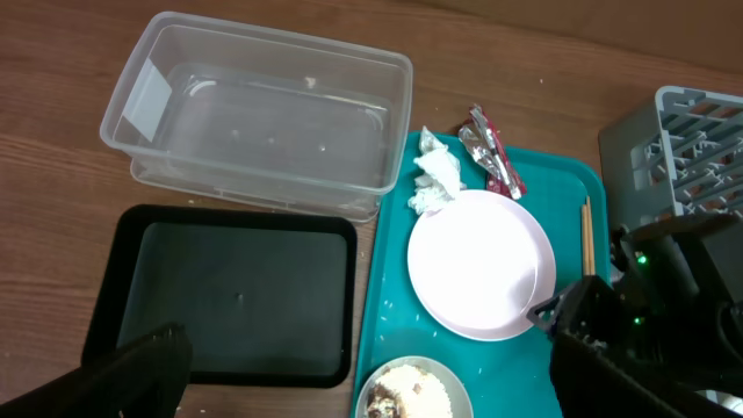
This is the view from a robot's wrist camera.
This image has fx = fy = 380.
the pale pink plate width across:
0.18m
